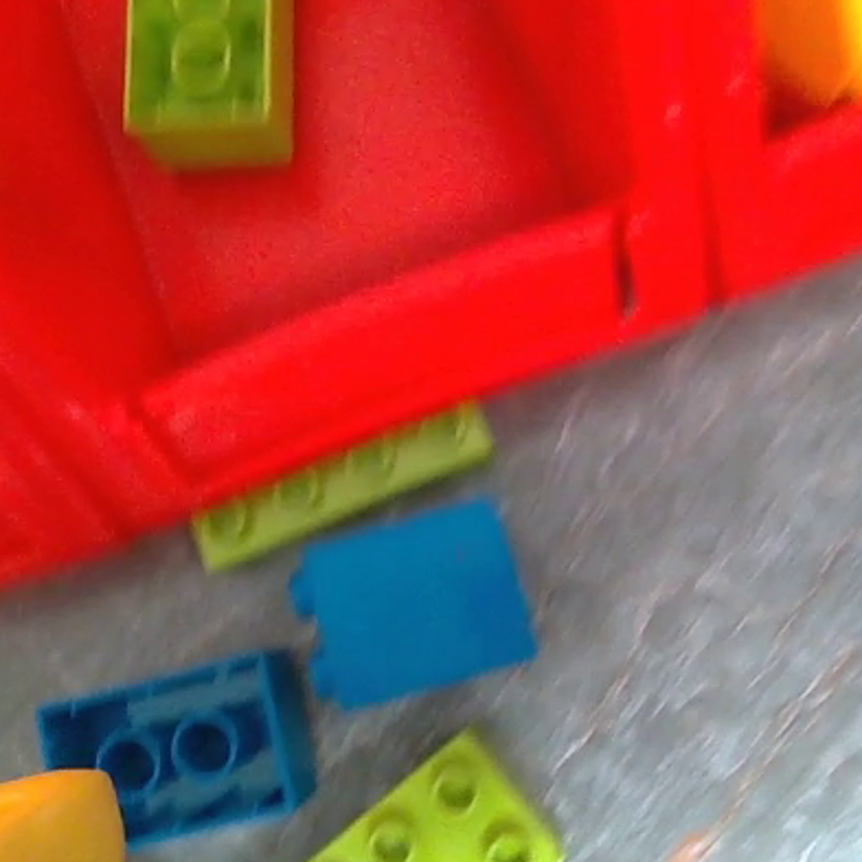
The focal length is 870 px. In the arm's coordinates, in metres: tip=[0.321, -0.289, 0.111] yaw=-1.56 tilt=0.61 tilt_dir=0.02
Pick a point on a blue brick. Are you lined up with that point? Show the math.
Blue brick: pixel (207, 749)
Going straight down, the gripper lands at: (501, 722)
Error right in the image ~ -0.059 m
Error up in the image ~ -0.003 m
Image right, in the arm's axes = (cos(yaw), sin(yaw)) = (cos(-1.56), sin(-1.56)) = (0.011, -1.000)
Image up, in the arm's axes = (-sin(yaw), cos(yaw)) = (1.000, 0.011)
Move = error right * image right + error up * image up = -0.059 * (0.011, -1.000) + (-0.003) * (1.000, 0.011) = (-0.004, 0.059) m
Goal = tip + move = (0.321, -0.289) + (-0.004, 0.059) = (0.317, -0.230) m
Length of the move = sqrt((-0.004)**2 + 0.059**2) = 0.059 m
Lined up (within 0.02 m)? 0.059 >= 0.02, so no
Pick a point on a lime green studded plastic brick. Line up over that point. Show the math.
Lime green studded plastic brick: pixel (455, 847)
Going straight down, the gripper lands at: (501, 722)
Error right in the image ~ -0.009 m
Error up in the image ~ -0.022 m
Image right, in the arm's axes = (cos(yaw), sin(yaw)) = (cos(-1.56), sin(-1.56)) = (0.011, -1.000)
Image up, in the arm's axes = (-sin(yaw), cos(yaw)) = (1.000, 0.011)
Move = error right * image right + error up * image up = -0.009 * (0.011, -1.000) + (-0.022) * (1.000, 0.011) = (-0.022, 0.009) m
Goal = tip + move = (0.321, -0.289) + (-0.022, 0.009) = (0.299, -0.280) m
Length of the move = sqrt((-0.022)**2 + 0.009**2) = 0.024 m
Lined up before the move (within 0.02 m)? 0.024 >= 0.02, so no
